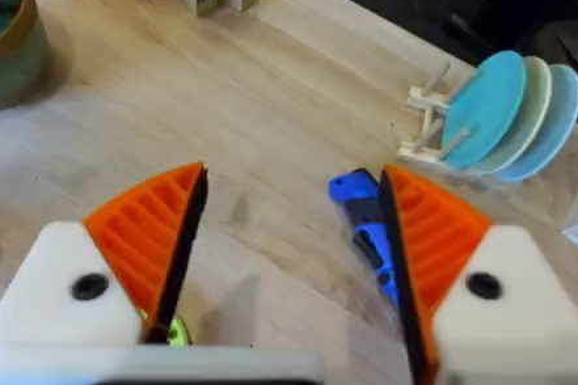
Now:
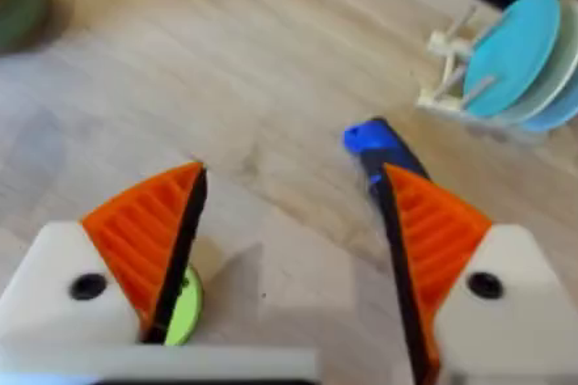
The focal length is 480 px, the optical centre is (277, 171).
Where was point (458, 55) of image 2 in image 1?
[435, 108]
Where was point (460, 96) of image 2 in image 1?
[438, 147]
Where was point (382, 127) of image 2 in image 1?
[364, 177]
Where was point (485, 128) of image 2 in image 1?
[463, 179]
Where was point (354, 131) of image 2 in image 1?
[338, 181]
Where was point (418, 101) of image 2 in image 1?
[399, 152]
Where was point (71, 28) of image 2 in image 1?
[69, 83]
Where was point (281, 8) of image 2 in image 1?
[268, 65]
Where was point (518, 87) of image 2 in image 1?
[491, 140]
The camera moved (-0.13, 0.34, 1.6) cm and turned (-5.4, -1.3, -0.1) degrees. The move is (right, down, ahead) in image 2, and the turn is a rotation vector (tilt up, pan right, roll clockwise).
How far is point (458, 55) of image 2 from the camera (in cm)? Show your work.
In image 1: (435, 108)
Lens distortion: small
With the camera's turn undone = (435, 108) rotated by (5.4, 1.3, 0.1) degrees = (450, 61)
Disparity in x = 450 - 458 = -8 px, too small to triangulate
Depth by eye ~ 47.7 cm
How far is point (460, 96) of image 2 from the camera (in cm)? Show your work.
In image 1: (438, 147)
Lens distortion: small
With the camera's turn undone = (438, 147) rotated by (5.4, 1.3, 0.1) degrees = (452, 101)
Disparity in x = 452 - 460 = -8 px, too small to triangulate
Depth by eye ~ 46.8 cm
